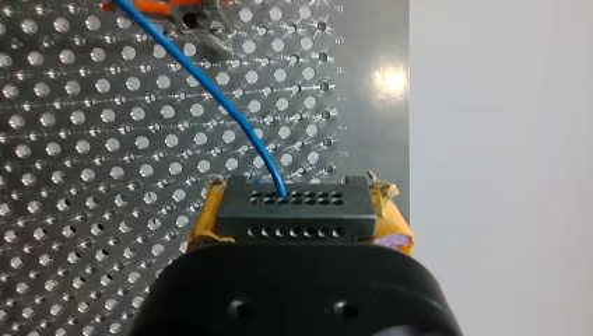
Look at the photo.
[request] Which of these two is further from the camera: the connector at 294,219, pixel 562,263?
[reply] Pixel 562,263
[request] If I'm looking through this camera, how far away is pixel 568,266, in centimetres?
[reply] Roughly 40.0 centimetres
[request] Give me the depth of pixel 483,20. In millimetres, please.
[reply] Roughly 339 millimetres
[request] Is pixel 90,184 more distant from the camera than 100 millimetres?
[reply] Yep
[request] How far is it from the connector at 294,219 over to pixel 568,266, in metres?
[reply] Roughly 0.391 metres
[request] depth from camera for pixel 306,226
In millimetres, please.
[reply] Roughly 115 millimetres
